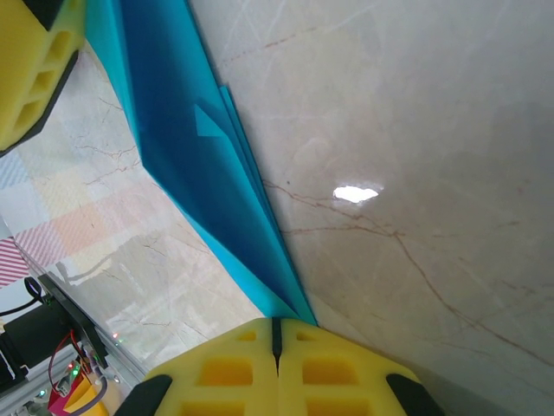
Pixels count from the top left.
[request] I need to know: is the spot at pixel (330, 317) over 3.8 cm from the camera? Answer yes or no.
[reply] Yes.
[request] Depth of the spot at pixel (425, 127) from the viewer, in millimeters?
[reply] That's 47 mm.
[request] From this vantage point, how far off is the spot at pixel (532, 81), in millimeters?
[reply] Maybe 37 mm.
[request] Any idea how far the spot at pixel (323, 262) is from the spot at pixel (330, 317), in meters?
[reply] I get 0.016 m.
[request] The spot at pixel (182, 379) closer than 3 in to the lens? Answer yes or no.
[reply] Yes.
